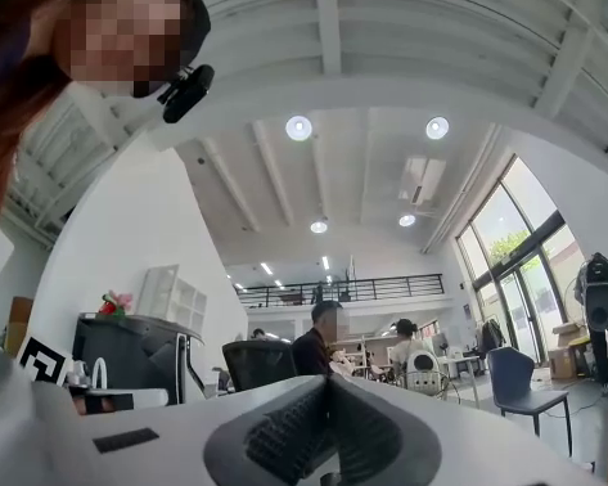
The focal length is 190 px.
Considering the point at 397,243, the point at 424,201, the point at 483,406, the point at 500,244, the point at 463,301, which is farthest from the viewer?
the point at 397,243

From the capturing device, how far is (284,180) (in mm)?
6319

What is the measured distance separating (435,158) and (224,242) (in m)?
7.569

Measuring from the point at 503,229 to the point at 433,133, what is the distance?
114.35 inches

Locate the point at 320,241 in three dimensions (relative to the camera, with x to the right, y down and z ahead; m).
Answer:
(0.628, -0.081, 7.403)

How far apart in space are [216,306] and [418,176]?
5.884 metres

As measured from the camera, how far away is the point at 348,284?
6753mm

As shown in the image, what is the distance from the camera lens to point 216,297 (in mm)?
3453

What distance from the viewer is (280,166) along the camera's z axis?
5932 millimetres

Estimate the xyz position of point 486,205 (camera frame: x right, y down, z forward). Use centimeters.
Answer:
(491.3, -127.5, 407.5)

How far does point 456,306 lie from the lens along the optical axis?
195.76 inches

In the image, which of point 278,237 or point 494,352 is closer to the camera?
point 494,352

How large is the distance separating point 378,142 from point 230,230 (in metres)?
5.855

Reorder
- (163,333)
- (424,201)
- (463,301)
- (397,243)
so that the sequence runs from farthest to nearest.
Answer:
(397,243), (424,201), (463,301), (163,333)

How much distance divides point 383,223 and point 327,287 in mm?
3251

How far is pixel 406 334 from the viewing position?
5.822 ft

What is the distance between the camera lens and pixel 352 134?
490.4 cm

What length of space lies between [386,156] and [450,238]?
3.526 m

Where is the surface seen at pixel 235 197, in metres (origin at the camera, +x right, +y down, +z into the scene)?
(-2.182, -1.491, 6.245)

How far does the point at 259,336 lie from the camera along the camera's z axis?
161.12 inches

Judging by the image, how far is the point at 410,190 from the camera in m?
5.217

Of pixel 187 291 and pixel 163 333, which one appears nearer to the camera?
pixel 163 333
